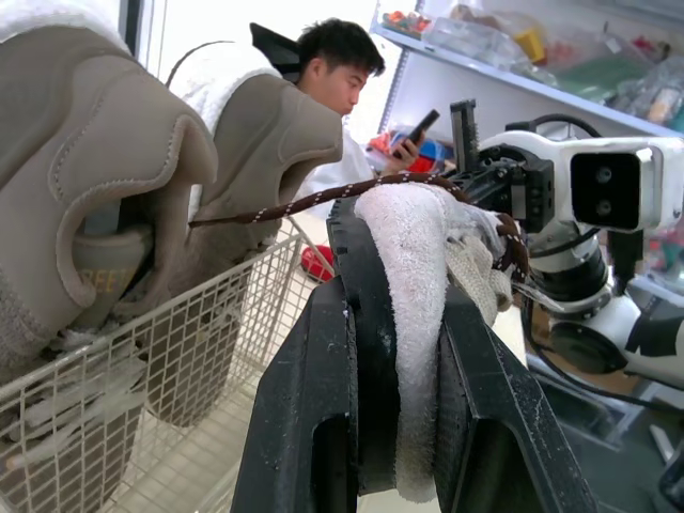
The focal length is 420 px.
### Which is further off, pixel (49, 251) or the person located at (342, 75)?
person located at (342, 75)

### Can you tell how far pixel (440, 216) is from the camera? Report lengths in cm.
8.6

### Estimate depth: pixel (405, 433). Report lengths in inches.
2.8

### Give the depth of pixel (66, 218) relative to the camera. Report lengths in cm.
13.8

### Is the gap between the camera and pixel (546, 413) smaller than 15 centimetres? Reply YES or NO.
YES

